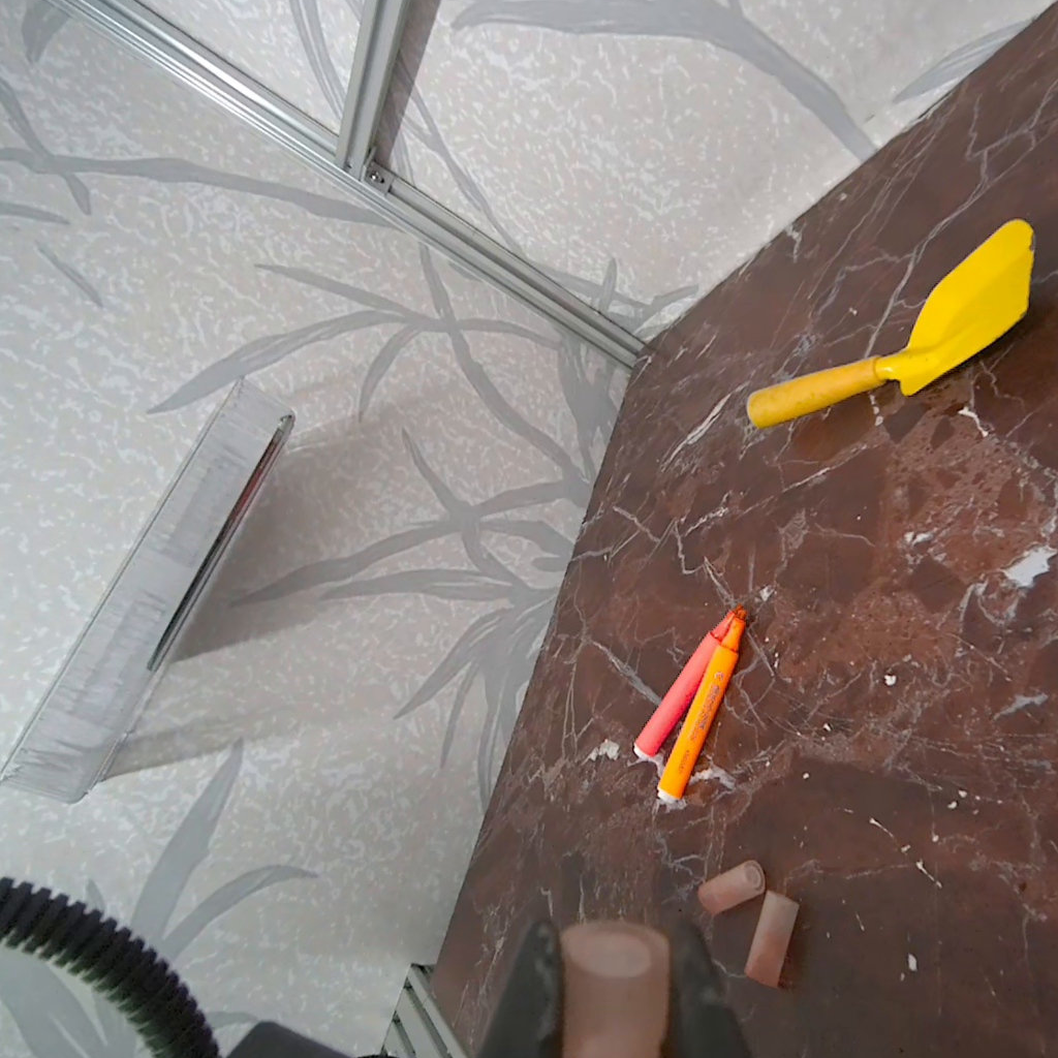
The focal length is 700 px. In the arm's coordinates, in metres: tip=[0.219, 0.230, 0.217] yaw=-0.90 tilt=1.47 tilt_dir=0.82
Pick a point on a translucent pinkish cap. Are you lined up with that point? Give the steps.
Translucent pinkish cap: at (611, 1045)
Where the gripper would land if lowered straight down: right of the picture
Error right in the picture ≈ 0.015 m (as if seen from straight overhead; perspective puts the point's pixel left of the landing spot)
Error up in the picture ≈ -0.017 m
Picture right, in the arm's axes = (cos(yaw), sin(yaw)) = (cos(-0.90), sin(-0.90)) = (0.622, -0.783)
Picture up, in the arm's axes = (-sin(yaw), cos(yaw)) = (0.783, 0.622)
Move = error right × picture right + error up × picture up = 0.015 × (0.622, -0.783) + (-0.017) × (0.783, 0.622) = (-0.004, -0.022) m
Goal = tip + move = (0.219, 0.230) + (-0.004, -0.022) = (0.215, 0.208) m
Length of the move = √((-0.004)² + (-0.022)²) = 0.022 m
Lined up (within 0.02 m)? 0.022 ≥ 0.02, so no
